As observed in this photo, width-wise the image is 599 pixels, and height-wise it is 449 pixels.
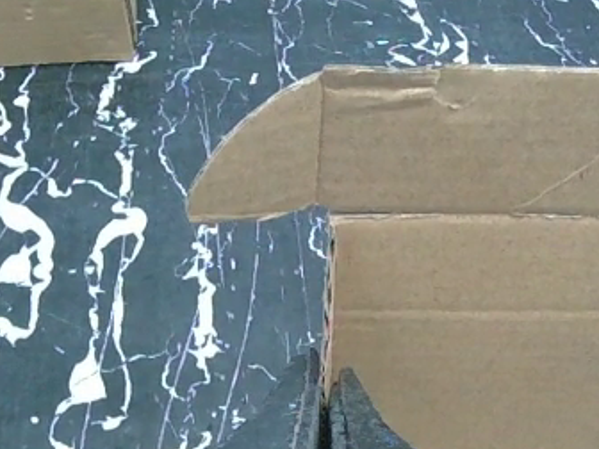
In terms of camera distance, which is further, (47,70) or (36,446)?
(47,70)

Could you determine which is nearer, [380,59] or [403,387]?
[403,387]

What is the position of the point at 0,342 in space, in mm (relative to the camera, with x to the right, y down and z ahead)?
(-118, 47, 278)

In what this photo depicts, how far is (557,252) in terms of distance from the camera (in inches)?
5.51

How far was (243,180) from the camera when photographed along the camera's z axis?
125 millimetres

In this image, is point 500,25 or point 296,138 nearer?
point 296,138

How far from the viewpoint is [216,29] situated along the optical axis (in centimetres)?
39.4

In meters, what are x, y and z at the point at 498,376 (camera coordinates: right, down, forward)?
(0.046, 0.036, 0.159)

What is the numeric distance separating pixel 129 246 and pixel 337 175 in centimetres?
19.8

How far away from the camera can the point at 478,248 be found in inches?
5.45

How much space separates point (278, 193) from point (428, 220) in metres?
0.030

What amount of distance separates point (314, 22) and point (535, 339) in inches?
11.35

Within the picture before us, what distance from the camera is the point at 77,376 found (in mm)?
271

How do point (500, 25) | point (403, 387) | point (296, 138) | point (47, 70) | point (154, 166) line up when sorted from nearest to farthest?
point (296, 138)
point (403, 387)
point (154, 166)
point (47, 70)
point (500, 25)

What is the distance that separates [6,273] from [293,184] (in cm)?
21.0

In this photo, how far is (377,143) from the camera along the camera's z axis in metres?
0.125

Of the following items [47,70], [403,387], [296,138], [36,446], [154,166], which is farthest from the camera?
[47,70]

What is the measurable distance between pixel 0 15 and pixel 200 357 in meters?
0.194

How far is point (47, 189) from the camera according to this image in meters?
0.323

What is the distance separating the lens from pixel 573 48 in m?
0.405

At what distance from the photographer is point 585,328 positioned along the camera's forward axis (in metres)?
0.152

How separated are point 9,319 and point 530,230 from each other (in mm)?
222

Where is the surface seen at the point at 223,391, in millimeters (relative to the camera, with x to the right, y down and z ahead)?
(-30, 65, 271)
